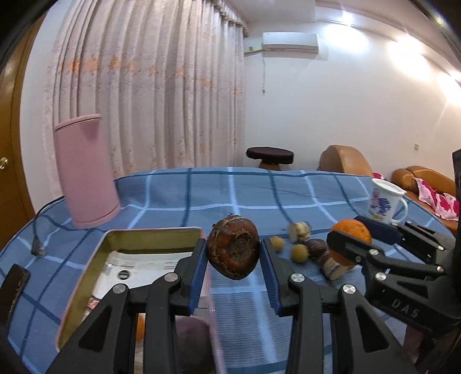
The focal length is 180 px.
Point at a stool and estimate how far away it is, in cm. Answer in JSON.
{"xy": [271, 157], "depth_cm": 205.9}
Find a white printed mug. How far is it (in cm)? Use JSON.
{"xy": [383, 192], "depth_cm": 29.3}
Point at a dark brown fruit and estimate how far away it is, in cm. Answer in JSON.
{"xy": [232, 243], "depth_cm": 10.6}
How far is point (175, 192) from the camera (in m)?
0.40
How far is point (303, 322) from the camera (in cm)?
4.9
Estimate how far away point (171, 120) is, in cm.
126.5
